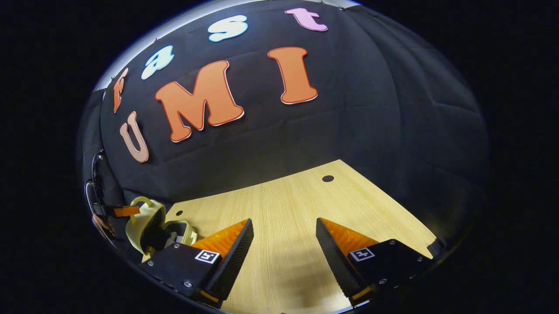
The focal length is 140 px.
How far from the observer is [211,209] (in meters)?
0.582

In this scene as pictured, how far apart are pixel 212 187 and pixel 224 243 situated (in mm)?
654

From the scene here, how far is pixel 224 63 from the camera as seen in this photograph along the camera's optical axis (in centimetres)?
35.7

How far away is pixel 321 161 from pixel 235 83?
534 millimetres

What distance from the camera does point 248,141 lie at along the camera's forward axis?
548mm

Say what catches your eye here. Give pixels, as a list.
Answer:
- handle [143,202]

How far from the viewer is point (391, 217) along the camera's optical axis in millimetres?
282

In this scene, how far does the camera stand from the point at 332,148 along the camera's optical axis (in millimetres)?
616

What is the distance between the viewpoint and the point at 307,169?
66.8cm

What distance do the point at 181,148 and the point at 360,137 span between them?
833 millimetres

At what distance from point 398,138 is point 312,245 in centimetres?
67.6

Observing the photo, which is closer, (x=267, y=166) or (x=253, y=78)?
(x=253, y=78)

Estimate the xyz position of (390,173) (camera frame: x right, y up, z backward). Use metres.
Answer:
(0.627, -0.082, -0.615)

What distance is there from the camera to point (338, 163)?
0.655m

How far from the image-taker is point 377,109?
50.0 centimetres

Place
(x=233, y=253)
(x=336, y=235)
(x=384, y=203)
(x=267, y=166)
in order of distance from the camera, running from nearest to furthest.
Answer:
(x=233, y=253)
(x=336, y=235)
(x=384, y=203)
(x=267, y=166)

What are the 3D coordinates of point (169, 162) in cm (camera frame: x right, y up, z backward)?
(-56.0, -1.2, -53.5)

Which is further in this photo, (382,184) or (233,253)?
(382,184)
